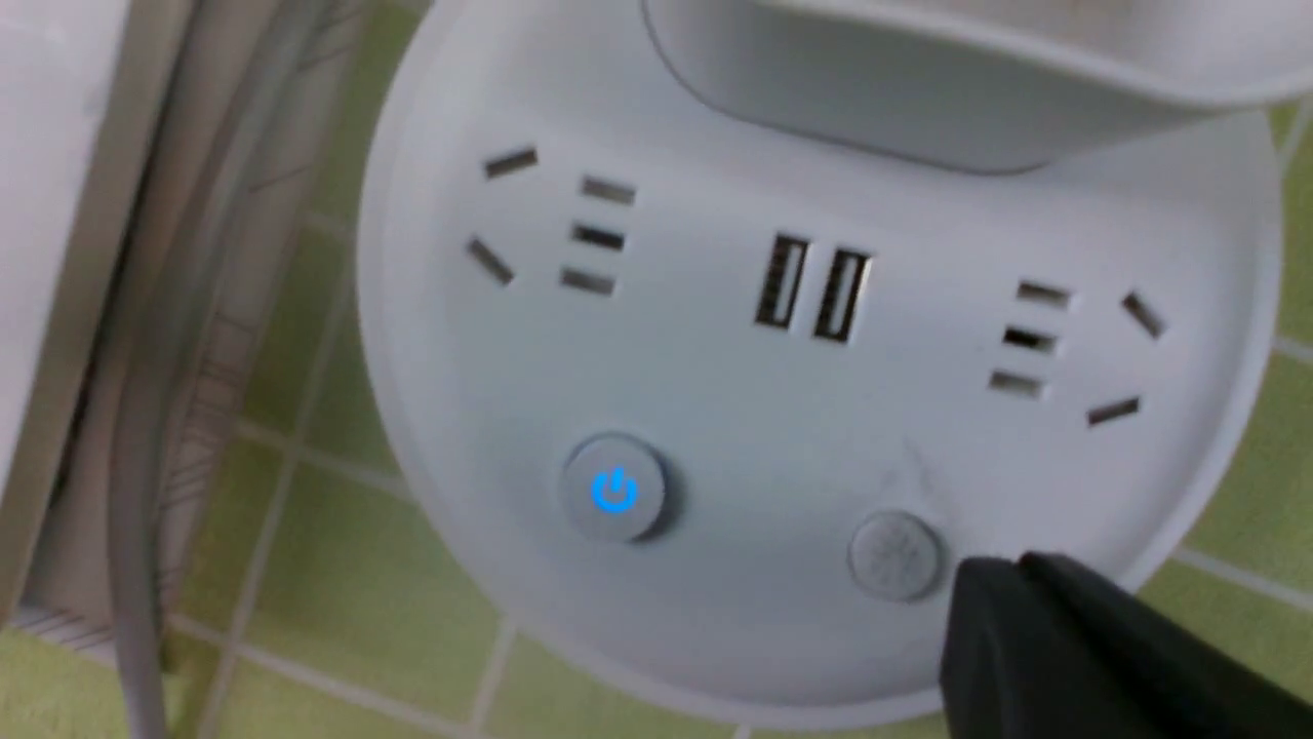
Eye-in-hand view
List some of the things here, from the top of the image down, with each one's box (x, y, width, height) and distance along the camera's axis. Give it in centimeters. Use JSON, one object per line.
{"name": "white round power strip", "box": [359, 0, 921, 729], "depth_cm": 13.3}
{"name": "gray cable", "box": [108, 0, 222, 739], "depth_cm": 14.9}

